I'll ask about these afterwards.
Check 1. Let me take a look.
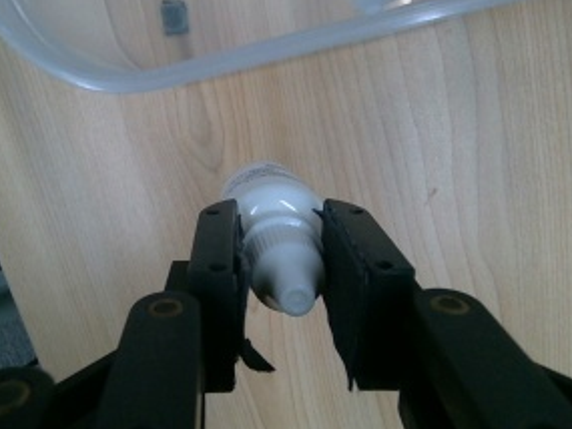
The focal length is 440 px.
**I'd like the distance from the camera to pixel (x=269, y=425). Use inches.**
9.7 inches.

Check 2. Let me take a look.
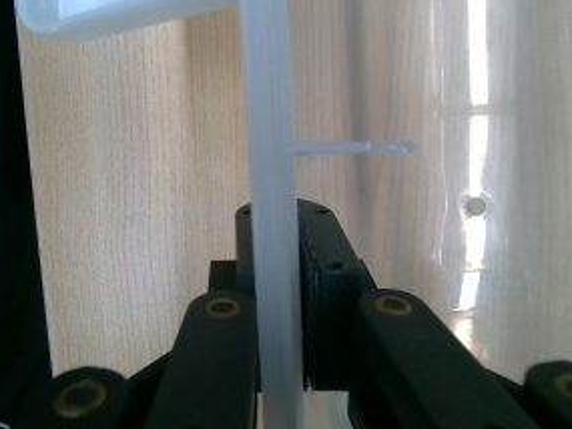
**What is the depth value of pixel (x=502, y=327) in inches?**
6.6 inches.

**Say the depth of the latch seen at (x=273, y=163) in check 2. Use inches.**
2.3 inches.

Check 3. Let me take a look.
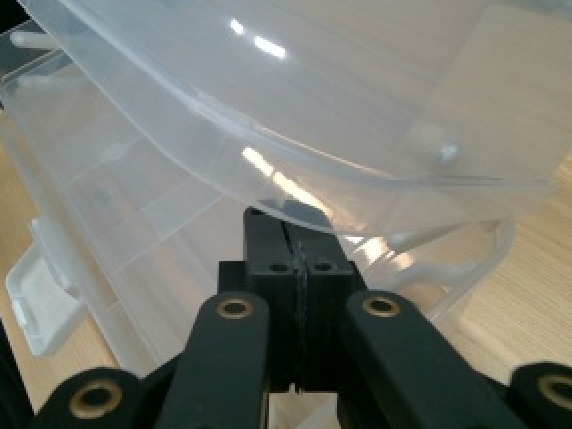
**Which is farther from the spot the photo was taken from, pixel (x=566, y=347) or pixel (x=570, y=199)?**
Pixel (x=570, y=199).

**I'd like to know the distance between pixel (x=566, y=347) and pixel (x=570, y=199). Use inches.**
4.6 inches.

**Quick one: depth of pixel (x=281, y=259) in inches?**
3.3 inches.

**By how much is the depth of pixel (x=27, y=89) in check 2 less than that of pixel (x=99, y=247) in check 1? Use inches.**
2.5 inches.

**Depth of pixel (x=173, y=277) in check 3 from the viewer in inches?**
12.2 inches.

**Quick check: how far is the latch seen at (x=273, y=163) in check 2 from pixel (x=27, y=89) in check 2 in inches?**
5.1 inches.

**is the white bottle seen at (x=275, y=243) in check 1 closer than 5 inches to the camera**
Yes.

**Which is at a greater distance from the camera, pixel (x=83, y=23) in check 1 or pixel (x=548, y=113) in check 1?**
Pixel (x=548, y=113) in check 1.

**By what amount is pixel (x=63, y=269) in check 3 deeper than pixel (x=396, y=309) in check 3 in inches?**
5.9 inches.

